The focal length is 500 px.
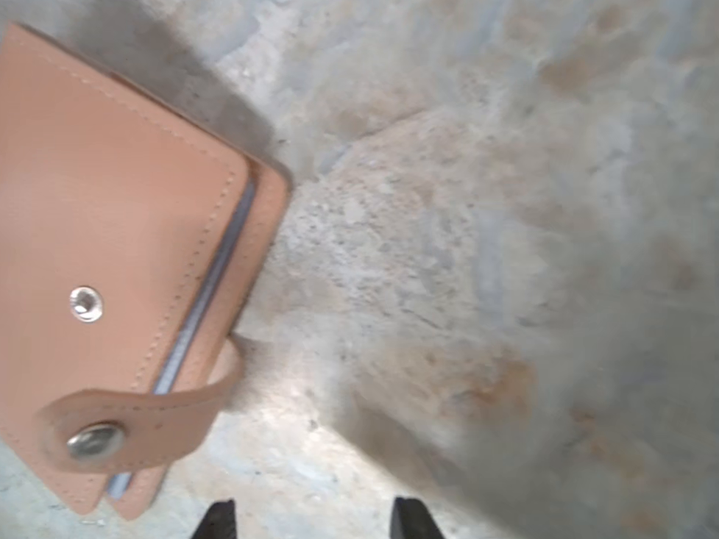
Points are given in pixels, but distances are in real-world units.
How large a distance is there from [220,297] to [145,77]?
0.202ft

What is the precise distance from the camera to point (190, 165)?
108 mm

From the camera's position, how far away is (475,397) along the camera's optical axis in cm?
11.0

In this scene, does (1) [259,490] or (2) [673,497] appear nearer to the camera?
(2) [673,497]

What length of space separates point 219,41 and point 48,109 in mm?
44

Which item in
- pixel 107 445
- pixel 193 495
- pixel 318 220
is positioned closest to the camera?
pixel 107 445

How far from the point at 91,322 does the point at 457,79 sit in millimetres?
101

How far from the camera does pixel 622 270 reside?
98 mm

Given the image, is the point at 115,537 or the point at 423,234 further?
the point at 115,537

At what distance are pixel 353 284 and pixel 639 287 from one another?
0.057 metres

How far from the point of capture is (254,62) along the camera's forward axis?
0.118 m

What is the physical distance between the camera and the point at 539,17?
0.321ft

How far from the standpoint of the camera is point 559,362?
0.341 feet

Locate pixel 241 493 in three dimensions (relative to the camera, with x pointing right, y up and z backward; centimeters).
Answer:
(-3.2, -5.6, -13.2)

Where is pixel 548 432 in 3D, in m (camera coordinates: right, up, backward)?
(0.038, -0.031, -0.106)

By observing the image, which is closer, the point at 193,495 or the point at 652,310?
the point at 652,310

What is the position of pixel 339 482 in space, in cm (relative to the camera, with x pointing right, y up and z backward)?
(-0.6, -4.8, -12.2)

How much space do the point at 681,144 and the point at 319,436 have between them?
0.094 m

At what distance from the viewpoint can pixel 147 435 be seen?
100mm

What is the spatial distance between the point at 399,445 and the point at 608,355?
0.155 feet

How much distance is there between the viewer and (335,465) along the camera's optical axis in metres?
0.122

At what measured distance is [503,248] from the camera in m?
0.105

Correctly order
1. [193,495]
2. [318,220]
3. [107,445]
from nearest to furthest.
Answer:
[107,445] → [318,220] → [193,495]
